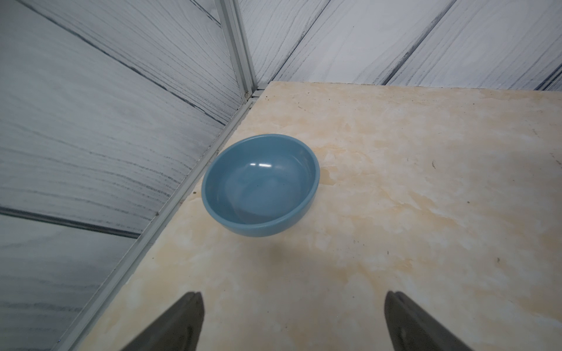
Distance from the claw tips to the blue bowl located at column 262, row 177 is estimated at 152mm.
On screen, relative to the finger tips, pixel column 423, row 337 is lower.
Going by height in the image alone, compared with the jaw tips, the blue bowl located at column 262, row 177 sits higher.
